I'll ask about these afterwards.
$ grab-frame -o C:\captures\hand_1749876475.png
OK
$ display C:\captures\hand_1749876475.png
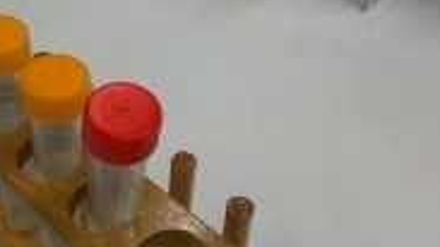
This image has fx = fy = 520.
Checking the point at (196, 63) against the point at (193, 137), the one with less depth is the point at (193, 137).
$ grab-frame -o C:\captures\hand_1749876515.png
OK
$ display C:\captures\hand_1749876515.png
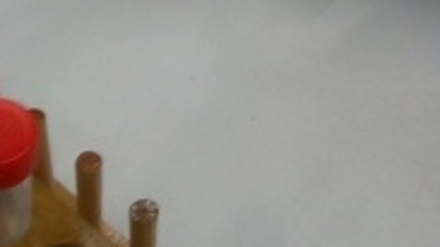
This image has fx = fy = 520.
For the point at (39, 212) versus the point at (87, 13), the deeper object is the point at (87, 13).
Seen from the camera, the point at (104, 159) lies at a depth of 283 millimeters.
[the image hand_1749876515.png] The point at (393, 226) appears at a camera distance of 280 millimeters.
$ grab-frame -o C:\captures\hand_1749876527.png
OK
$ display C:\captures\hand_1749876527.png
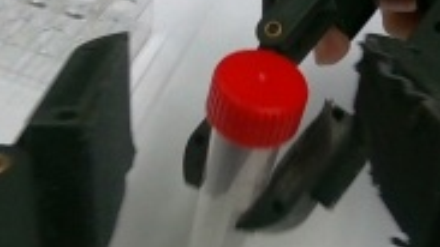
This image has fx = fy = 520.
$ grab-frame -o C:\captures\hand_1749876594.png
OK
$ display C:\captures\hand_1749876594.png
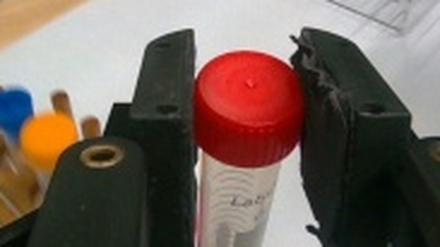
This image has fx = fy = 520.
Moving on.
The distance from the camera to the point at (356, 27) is 437 millimeters.
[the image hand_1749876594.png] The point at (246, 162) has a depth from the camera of 96 millimeters.
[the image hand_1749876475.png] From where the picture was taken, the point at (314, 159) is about 309 millimeters away.
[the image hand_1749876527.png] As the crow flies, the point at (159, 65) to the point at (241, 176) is 236 millimeters.
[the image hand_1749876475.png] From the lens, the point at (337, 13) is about 419 millimeters away.
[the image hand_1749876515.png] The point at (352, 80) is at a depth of 348 millimeters.
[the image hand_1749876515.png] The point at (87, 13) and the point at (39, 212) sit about 224 millimeters from each other.
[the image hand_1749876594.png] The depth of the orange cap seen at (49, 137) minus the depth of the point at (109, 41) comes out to -237 millimeters.
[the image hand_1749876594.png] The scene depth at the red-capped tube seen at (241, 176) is 101 millimeters.
